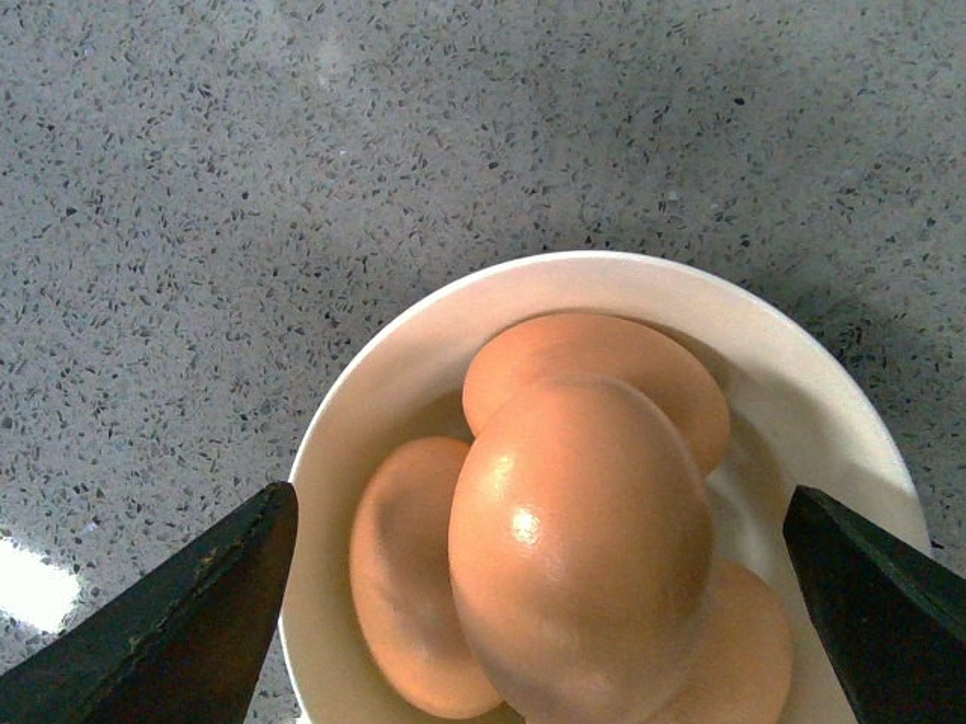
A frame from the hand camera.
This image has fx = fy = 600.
Operator: lateral/vertical alignment correction for the round white bowl seen at (379, 364)
Options: right 2.9cm; up 0.9cm | left 2.9cm; up 0.9cm
Robot: left 2.9cm; up 0.9cm
Operator: From the tips of the fingers, how far forward along the approach axis is the round white bowl seen at (379, 364)?
Options: 3.1cm | 5.4cm
Robot: 3.1cm
Operator: What's the spacing between the jaw tips and the smooth orange-brown egg seen at (581, 551)?
Options: 3.6cm | 1.7cm | 7.7cm | 16.5cm
Robot: 1.7cm
